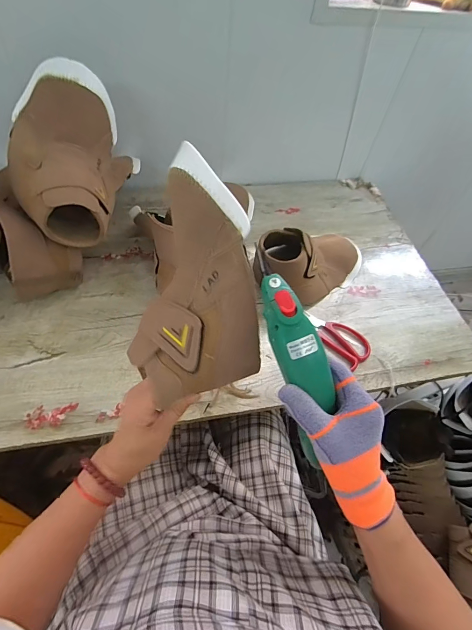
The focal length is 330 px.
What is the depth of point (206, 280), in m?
0.300
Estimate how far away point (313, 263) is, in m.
0.622
